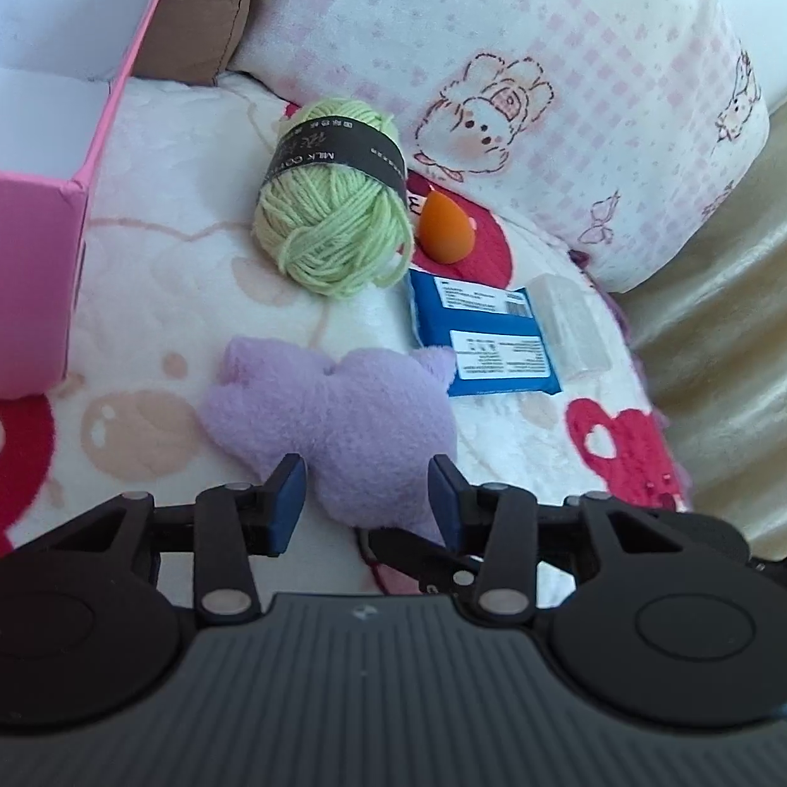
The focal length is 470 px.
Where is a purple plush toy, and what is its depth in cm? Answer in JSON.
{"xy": [339, 414], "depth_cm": 16.2}
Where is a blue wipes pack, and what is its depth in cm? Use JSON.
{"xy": [484, 339], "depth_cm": 28.5}
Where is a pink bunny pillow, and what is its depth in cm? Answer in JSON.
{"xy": [547, 111], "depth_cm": 34.9}
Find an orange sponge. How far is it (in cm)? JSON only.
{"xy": [443, 236], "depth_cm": 31.8}
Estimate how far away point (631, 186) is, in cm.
43.8
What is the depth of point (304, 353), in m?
0.184
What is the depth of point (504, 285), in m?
0.373
